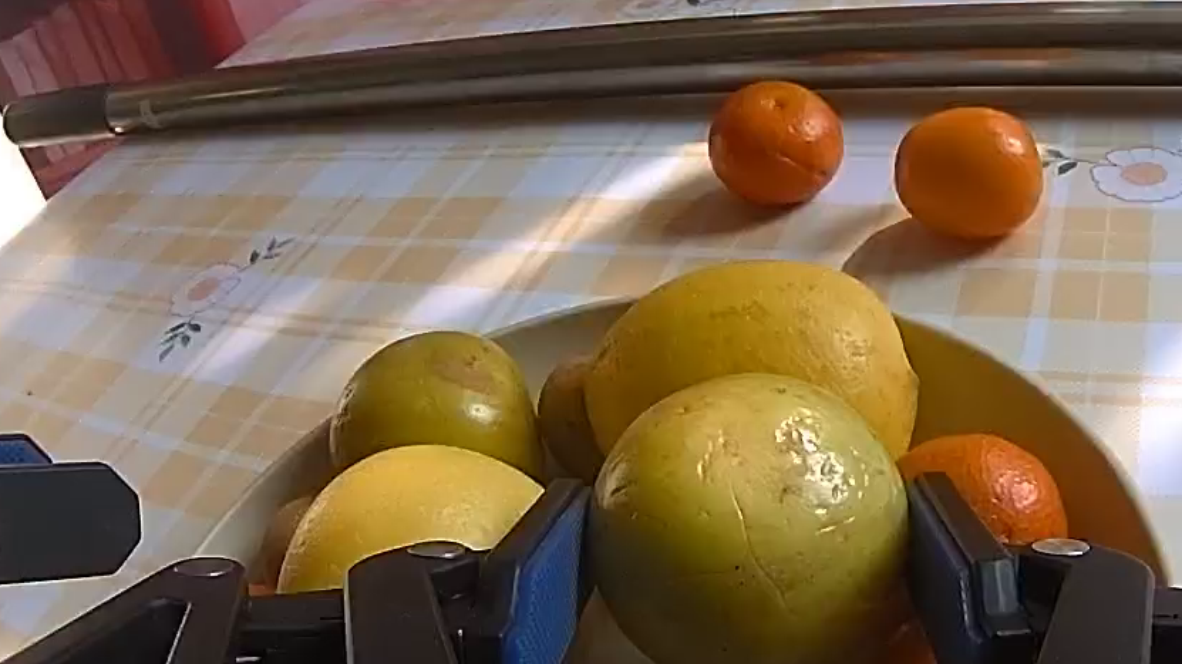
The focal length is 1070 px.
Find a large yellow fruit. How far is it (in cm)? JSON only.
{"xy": [794, 320], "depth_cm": 19.1}
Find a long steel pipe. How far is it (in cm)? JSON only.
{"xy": [928, 43], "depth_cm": 34.4}
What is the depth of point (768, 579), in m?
0.119
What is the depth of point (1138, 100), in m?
0.329
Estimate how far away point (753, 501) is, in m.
0.122
